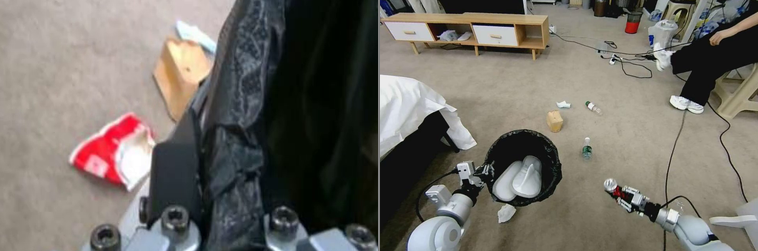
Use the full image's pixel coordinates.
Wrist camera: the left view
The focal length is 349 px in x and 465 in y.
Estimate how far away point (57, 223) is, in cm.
53.2
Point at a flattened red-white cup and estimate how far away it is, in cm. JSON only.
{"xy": [117, 150], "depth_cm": 60.5}
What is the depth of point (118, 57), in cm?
84.0
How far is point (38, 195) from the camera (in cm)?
54.8
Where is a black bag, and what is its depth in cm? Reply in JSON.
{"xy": [376, 60], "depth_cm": 17.4}
